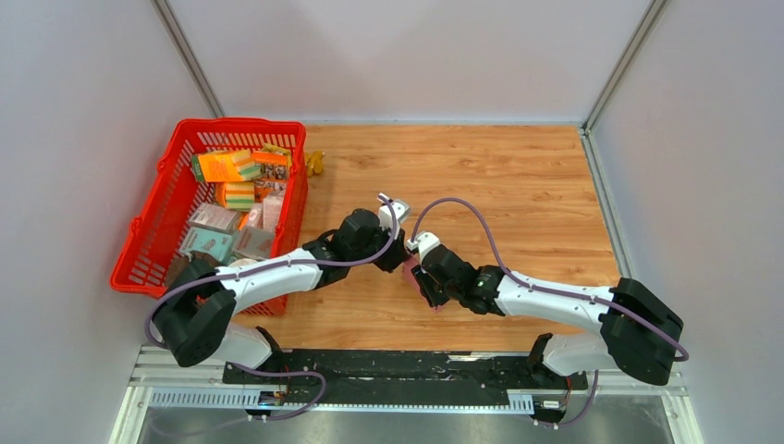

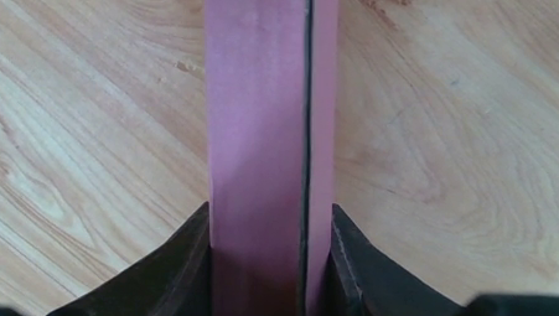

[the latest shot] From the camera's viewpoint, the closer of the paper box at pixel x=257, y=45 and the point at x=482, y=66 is the paper box at pixel x=257, y=45.
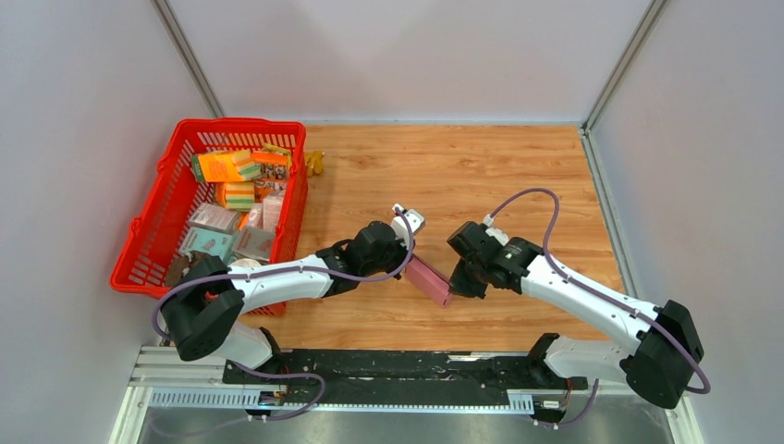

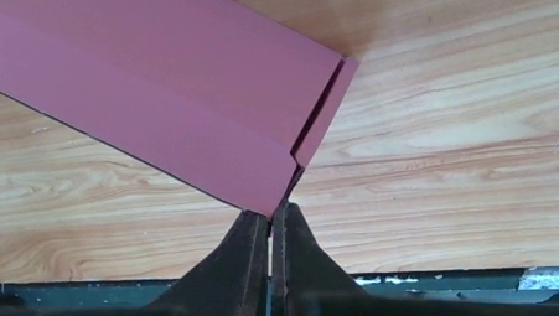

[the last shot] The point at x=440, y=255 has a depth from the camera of 255 millimetres.
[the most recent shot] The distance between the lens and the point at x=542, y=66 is 190 millimetres.
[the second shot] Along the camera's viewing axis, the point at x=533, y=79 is 176 millimetres out.
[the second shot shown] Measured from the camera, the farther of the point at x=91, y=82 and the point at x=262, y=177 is the point at x=91, y=82.
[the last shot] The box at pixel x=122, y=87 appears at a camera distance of 152 millimetres.
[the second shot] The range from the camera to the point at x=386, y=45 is 176 millimetres.
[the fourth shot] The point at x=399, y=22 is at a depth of 197 millimetres.
